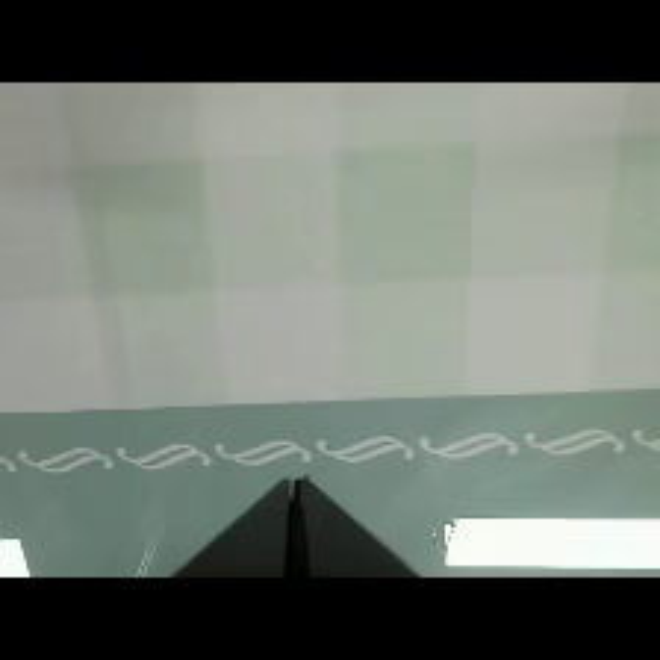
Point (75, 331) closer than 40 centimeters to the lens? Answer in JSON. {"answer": true}
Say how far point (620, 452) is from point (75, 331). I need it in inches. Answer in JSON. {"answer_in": 7.8}
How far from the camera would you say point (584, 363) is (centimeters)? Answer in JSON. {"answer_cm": 23.0}
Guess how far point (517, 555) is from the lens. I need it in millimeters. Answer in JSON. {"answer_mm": 263}
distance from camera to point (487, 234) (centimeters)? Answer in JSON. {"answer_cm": 21.4}
